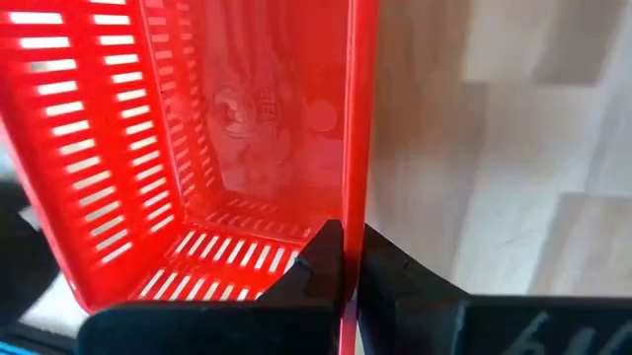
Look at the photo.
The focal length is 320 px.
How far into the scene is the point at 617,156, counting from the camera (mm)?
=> The point at 617,156 sits about 115 mm away.
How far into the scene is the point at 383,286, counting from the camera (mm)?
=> The point at 383,286 sits about 66 mm away.
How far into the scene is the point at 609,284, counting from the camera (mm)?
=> The point at 609,284 sits about 134 mm away.
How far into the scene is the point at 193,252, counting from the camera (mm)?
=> The point at 193,252 sits about 163 mm away.
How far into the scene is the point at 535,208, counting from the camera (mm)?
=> The point at 535,208 sits about 130 mm away.
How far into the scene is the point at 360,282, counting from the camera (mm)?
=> The point at 360,282 sits about 83 mm away.
